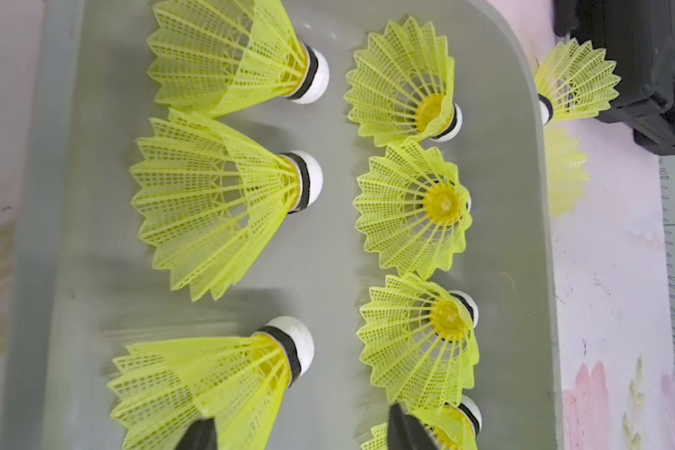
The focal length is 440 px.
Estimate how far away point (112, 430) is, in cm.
16.5
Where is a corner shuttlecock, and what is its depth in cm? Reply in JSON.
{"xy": [183, 380], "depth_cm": 15.8}
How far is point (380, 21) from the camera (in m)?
0.24
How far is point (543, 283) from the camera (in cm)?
24.9
